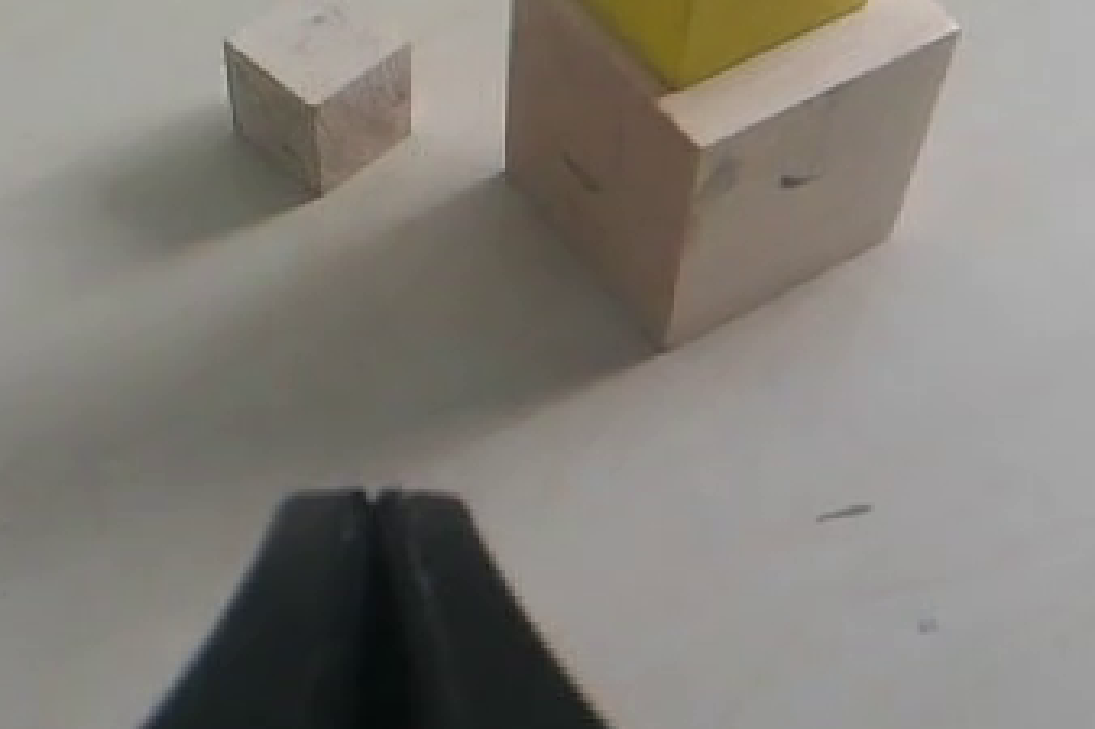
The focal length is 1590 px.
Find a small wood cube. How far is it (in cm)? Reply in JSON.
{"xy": [322, 89], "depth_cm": 44.5}
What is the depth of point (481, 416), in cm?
41.6
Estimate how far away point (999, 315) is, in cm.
43.3
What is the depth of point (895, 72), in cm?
39.0
